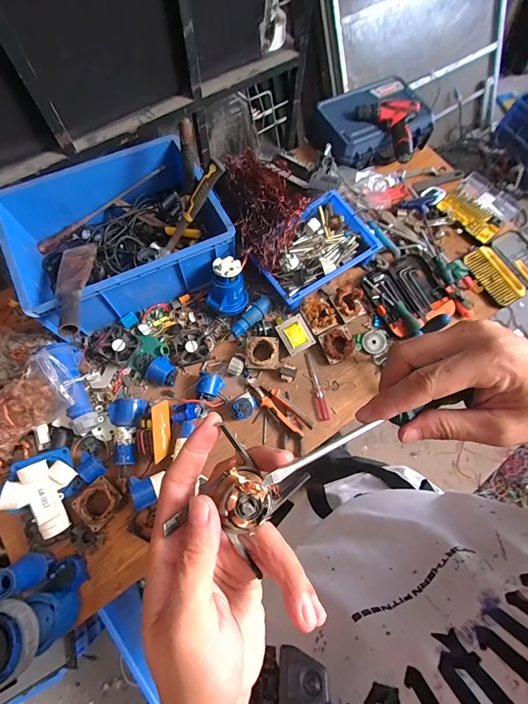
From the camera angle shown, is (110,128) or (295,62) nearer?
(110,128)

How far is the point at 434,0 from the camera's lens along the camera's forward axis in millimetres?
1716

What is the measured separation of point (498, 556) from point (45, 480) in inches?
29.69

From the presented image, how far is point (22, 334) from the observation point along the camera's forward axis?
841 mm

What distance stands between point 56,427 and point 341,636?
72.2cm

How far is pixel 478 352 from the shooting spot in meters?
0.190

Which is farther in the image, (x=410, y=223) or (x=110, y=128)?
(x=410, y=223)

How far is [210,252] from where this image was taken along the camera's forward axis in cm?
81.9

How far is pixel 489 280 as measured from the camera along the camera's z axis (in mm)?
1018

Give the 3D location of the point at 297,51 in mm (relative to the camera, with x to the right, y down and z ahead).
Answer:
(102, -906, 1008)

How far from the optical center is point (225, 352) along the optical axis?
0.873 meters

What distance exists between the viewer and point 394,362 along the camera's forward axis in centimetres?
22.5

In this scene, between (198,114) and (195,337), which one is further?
(198,114)

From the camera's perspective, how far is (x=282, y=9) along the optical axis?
933 mm

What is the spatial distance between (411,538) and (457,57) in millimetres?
2745

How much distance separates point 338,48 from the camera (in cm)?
156.5

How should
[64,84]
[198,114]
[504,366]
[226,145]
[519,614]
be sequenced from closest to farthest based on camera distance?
[504,366] < [519,614] < [64,84] < [198,114] < [226,145]

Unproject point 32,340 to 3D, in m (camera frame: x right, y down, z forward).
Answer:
(-0.575, -0.028, 0.831)

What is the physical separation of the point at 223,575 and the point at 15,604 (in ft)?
1.980

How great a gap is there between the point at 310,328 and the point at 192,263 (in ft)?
1.105

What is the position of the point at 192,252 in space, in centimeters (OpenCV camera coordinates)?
(-16.6, -23.3, 77.9)

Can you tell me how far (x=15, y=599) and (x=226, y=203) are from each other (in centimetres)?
89.5

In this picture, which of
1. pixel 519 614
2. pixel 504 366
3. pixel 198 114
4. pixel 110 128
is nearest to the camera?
pixel 504 366
